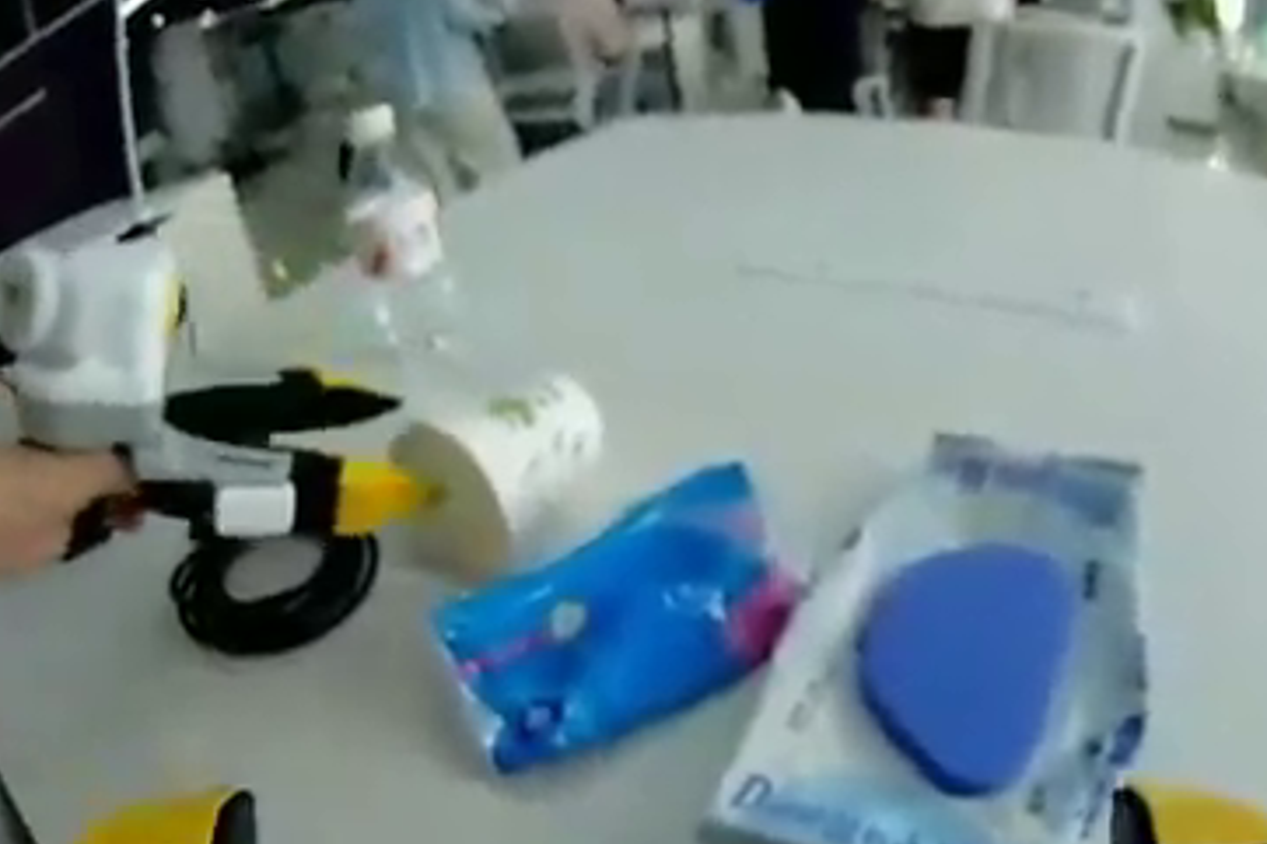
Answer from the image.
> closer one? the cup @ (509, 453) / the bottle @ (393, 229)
The cup.
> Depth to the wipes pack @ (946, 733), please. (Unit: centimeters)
21.1 cm.
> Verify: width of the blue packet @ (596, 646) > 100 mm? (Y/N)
N.
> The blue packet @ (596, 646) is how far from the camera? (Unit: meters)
0.249 m.
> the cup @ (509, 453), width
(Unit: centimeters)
7.7 cm.
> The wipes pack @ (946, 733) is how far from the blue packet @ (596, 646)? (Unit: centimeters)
12.0 cm.
